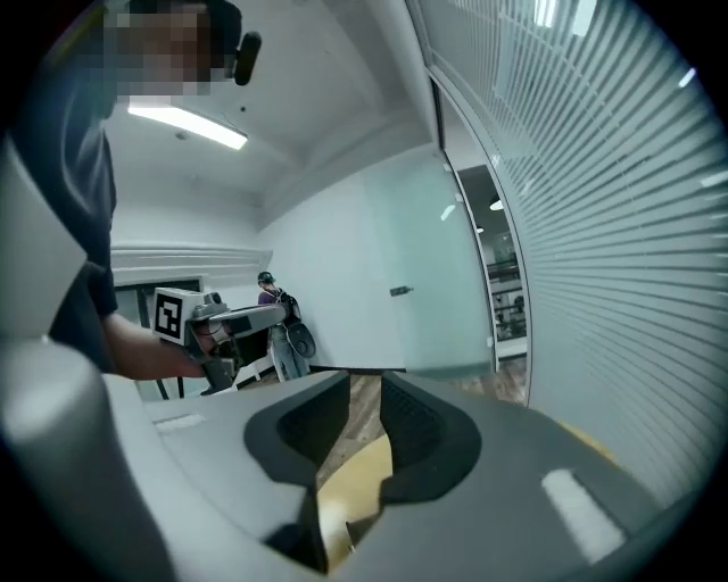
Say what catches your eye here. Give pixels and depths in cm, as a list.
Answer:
- person (292,359): 198.4 cm

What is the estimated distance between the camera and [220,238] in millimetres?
2134

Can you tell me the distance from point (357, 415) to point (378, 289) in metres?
1.265

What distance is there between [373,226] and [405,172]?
0.675 metres

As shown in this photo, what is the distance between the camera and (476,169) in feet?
4.741

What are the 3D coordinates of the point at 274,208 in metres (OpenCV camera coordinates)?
(-1.499, -1.318, 2.510)

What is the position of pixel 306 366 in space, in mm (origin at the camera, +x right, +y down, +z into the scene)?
(-786, 1057, 2122)

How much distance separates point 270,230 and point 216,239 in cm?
86.4

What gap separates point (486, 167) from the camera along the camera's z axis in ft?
4.586

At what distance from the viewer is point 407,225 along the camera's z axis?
1610 millimetres

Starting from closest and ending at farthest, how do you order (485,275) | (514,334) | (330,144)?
(485,275) → (514,334) → (330,144)

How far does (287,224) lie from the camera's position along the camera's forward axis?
7.829 feet

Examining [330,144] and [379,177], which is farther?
[330,144]

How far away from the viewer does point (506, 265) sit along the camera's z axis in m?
1.502

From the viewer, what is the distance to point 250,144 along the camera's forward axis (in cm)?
158.8

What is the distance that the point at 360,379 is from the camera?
77.93 inches

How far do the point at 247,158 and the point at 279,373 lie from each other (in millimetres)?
3083
